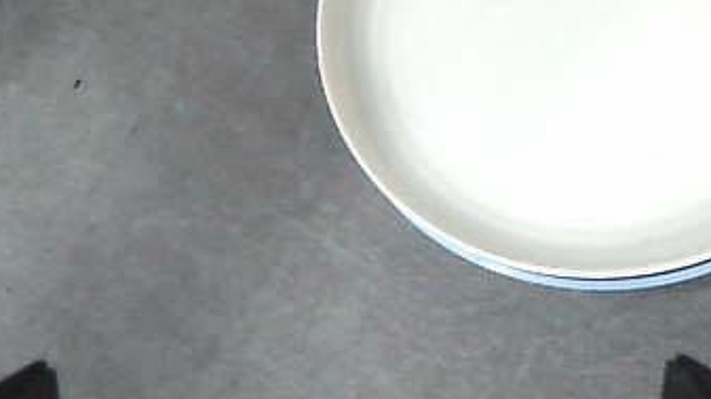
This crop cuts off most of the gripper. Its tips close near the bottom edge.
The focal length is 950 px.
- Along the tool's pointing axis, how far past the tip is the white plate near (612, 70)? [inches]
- Roughly 9.8 inches ahead of the tips.
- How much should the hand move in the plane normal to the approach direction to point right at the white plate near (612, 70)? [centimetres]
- You'd move 9.6 centimetres to the right and 2.7 centimetres down.
